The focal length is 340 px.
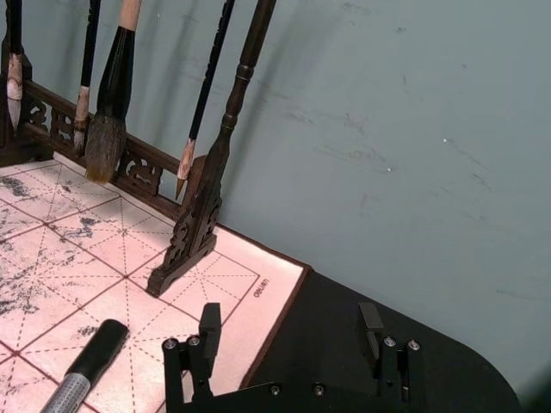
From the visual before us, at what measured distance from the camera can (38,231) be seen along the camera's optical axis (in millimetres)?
319

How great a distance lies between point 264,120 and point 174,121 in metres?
0.12

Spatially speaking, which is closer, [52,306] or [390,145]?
[52,306]

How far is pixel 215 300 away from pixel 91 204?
0.614 ft

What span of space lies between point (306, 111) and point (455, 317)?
1.015 ft

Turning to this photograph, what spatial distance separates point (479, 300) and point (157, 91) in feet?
1.52

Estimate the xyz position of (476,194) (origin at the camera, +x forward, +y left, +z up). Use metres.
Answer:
(0.362, -0.219, 0.013)

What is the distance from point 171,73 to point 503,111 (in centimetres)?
36.4

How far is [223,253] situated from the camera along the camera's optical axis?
1.284ft

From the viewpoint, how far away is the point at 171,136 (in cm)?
43.6

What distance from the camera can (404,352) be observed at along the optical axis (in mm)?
132

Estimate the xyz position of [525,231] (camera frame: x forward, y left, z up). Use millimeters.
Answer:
(361, -272, -26)

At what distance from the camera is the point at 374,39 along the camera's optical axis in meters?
0.34

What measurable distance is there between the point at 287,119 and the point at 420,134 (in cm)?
14.4

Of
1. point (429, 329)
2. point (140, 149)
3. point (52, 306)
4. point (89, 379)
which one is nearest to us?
point (89, 379)

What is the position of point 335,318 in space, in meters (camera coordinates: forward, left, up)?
(0.359, -0.066, -0.119)

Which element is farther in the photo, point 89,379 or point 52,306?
point 52,306

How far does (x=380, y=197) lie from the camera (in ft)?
1.28

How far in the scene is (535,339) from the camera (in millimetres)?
397

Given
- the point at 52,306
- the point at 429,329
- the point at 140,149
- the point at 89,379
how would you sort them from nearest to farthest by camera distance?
the point at 89,379 < the point at 52,306 < the point at 140,149 < the point at 429,329

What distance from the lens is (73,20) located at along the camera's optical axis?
41.9cm

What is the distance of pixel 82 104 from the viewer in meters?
0.31

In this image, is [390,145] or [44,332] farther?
[390,145]
